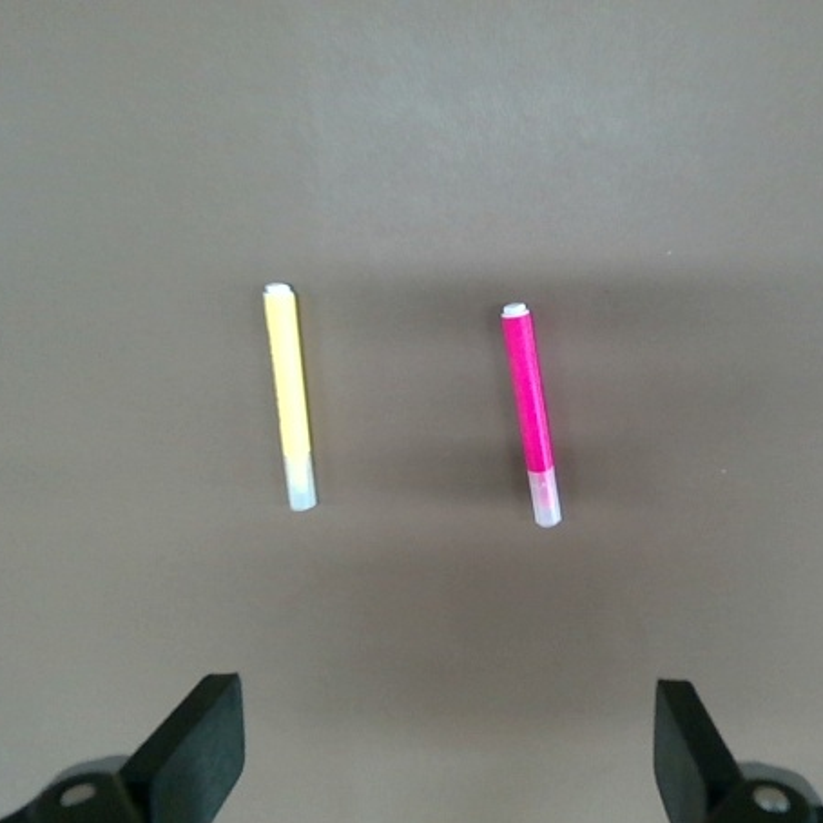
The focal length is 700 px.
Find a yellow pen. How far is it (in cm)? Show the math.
Position in the image: (287, 397)
Edge pixels: (278, 282), (303, 509)
Size in the image = sqrt((303 - 278)^2 + (509 - 282)^2) = 228 px
Physical size: about 13.4 cm
Distance from the camera = focal length * physical size / size in the image = 700 * 13.4 / 228 = 41.1 cm
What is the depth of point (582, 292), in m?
0.385
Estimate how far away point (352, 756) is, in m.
0.488
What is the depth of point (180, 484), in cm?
42.5
